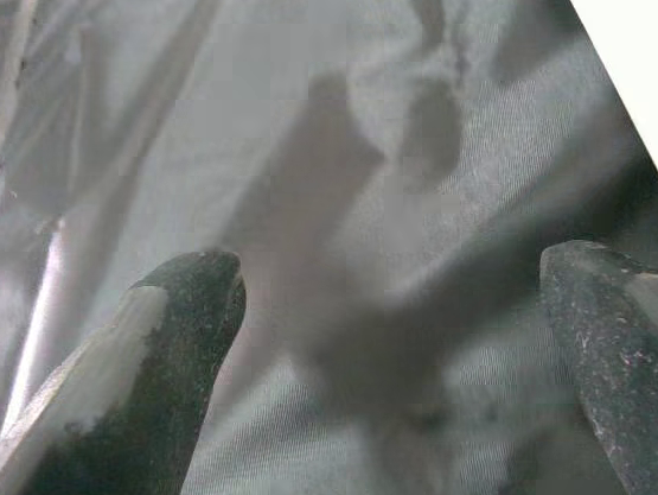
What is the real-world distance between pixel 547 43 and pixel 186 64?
146 millimetres

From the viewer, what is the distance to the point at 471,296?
12.1cm

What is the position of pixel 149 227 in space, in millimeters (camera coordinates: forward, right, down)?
(188, -69, -8)

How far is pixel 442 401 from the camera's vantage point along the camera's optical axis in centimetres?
12.0

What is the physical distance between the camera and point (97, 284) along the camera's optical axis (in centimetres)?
19.3

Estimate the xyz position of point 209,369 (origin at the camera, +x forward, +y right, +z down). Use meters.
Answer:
(0.084, -0.020, 0.021)

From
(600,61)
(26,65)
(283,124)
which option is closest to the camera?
(600,61)

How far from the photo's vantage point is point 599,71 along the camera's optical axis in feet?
0.40

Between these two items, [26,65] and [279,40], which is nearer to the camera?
[279,40]

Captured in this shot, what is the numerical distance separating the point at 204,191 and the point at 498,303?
11.3cm

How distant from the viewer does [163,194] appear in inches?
7.48

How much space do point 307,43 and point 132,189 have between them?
9.2 cm

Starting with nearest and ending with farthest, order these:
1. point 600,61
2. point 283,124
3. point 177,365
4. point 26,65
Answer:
point 177,365 → point 600,61 → point 283,124 → point 26,65

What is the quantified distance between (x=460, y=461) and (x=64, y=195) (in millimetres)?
199

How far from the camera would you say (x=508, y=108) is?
130 millimetres

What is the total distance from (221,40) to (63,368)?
16.7cm

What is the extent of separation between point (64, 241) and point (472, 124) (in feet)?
0.57

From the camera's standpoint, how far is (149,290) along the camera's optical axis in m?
0.07

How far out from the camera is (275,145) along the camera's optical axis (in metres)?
0.17

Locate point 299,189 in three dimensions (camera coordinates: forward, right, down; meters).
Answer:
(0.159, -0.010, -0.019)

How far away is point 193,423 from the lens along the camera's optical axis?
0.256ft

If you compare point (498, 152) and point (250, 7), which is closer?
point (498, 152)
